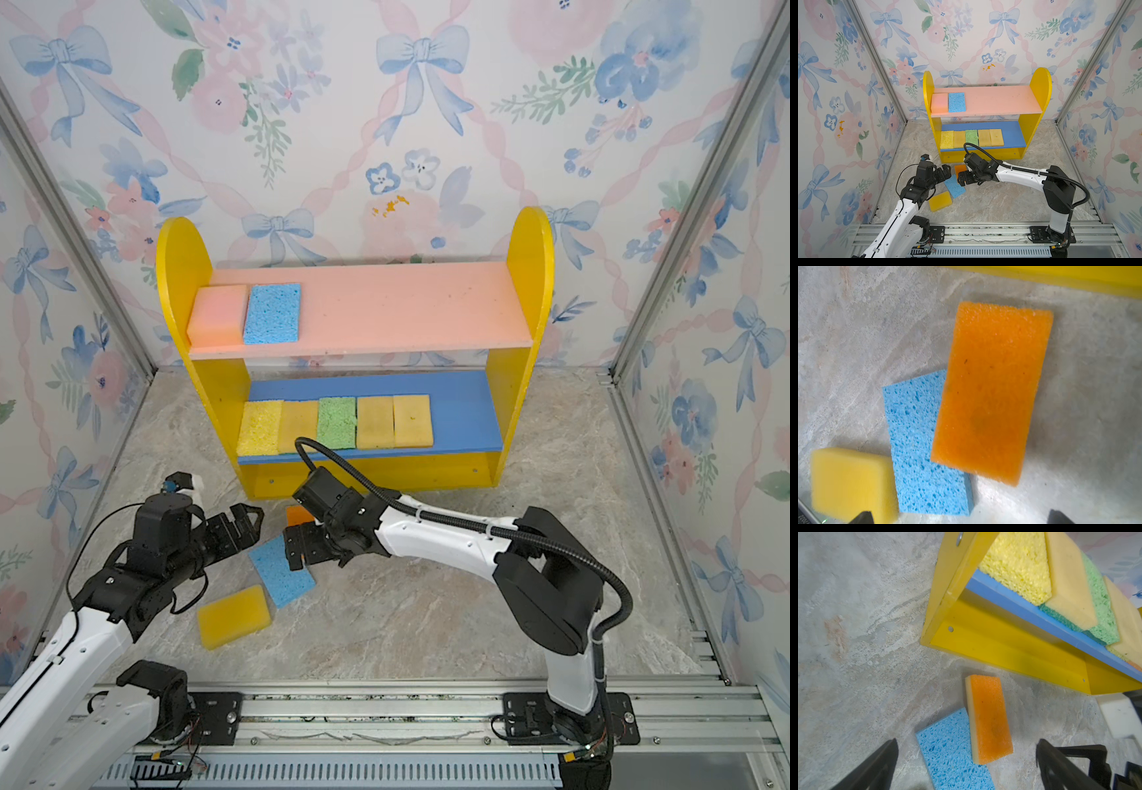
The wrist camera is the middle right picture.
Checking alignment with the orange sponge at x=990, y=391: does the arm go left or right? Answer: Right.
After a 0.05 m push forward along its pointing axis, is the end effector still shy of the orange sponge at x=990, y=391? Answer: Yes.
